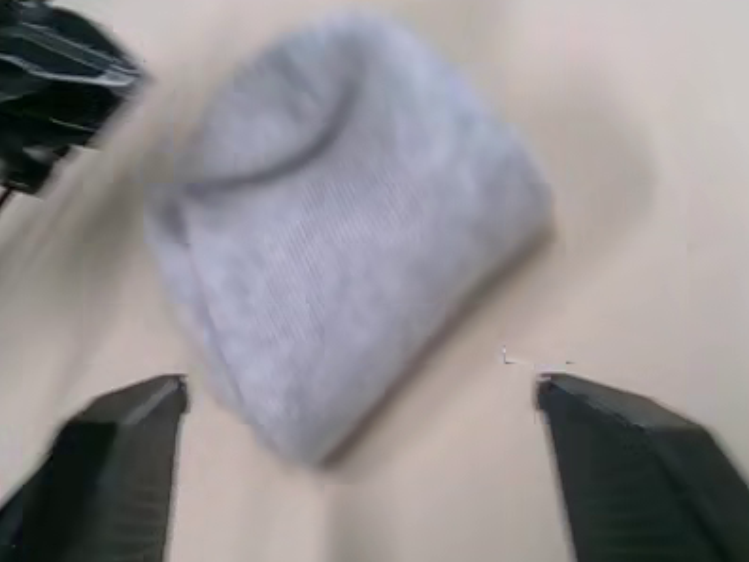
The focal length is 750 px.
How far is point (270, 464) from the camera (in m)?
0.189
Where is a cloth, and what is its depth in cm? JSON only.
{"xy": [351, 191], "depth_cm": 16.8}
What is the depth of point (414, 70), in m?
0.164
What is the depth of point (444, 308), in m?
0.157
